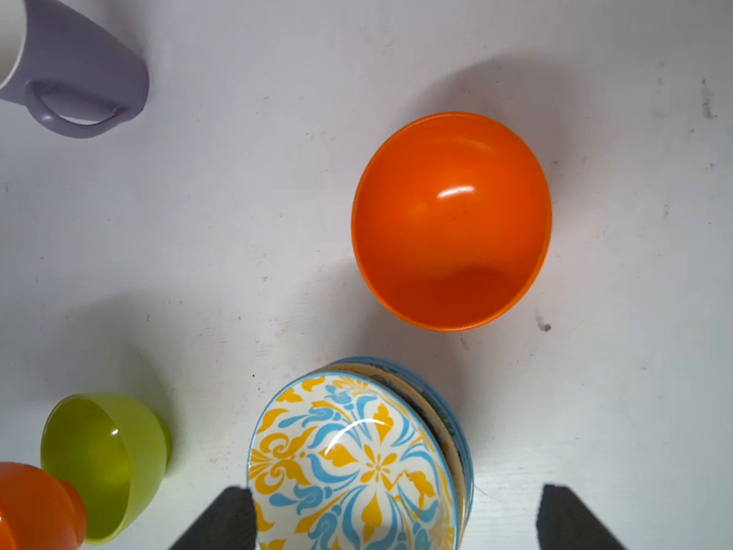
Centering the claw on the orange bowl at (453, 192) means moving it 3.6 centimeters right and 1.1 centimeters up.
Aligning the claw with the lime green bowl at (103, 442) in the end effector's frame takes 26.4 centimeters left and 20.6 centimeters down.
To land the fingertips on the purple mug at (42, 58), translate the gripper 25.2 centimeters left, 8.3 centimeters up and 26.1 centimeters forward.
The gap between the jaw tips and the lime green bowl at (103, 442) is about 39.3 centimeters.
